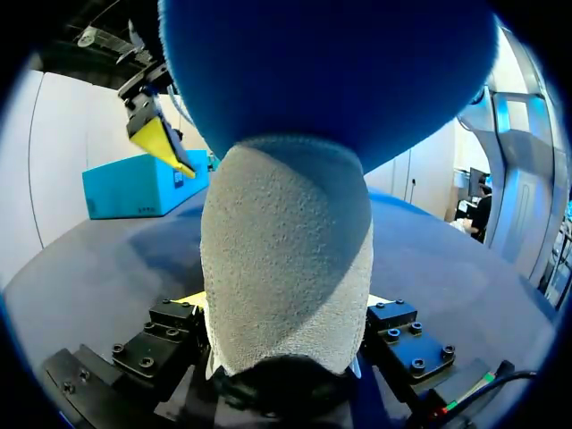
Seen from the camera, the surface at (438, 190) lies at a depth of 1.98m.
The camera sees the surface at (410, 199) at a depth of 2.09m.
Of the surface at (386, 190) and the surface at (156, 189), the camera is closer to the surface at (156, 189).
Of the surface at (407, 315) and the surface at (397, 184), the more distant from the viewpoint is the surface at (397, 184).
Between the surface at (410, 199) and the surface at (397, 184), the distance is 0.30m.
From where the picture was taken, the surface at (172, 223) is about 0.32m away.
